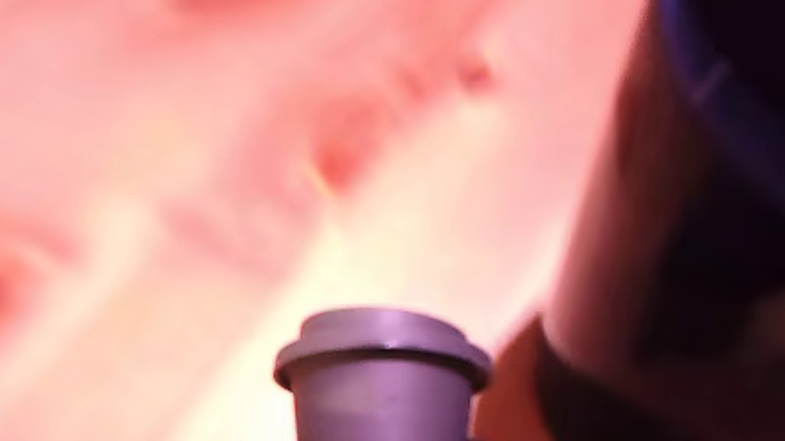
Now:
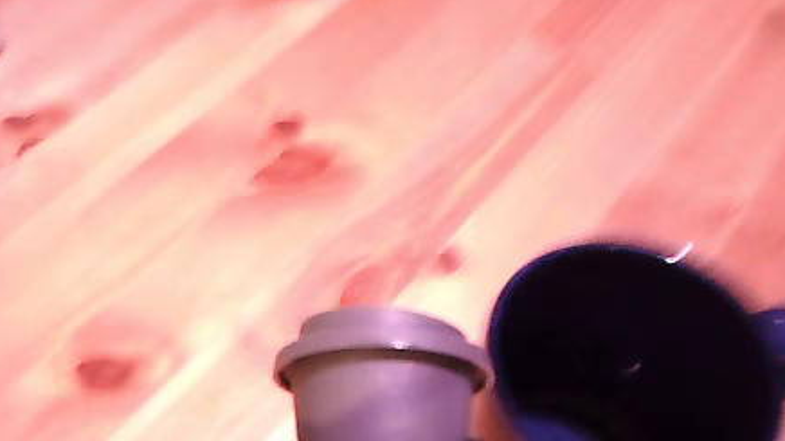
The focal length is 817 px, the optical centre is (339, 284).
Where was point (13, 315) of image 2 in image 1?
out of view
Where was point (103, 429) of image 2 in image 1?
out of view
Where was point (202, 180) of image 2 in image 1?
[88, 9]
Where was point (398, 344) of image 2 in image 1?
moved
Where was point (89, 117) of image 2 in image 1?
out of view
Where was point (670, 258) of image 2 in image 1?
out of view
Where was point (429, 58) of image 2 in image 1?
out of view
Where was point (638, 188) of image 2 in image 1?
out of view
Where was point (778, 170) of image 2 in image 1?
out of view
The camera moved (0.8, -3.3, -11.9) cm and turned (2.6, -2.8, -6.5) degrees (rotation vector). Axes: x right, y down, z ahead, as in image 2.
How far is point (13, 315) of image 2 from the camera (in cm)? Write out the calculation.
Same point in image 1: out of view, so can't triangulate
Depth ≈ 33.5 cm
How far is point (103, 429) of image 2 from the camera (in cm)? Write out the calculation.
Same point in image 1: out of view, so can't triangulate
Depth ≈ 30.7 cm
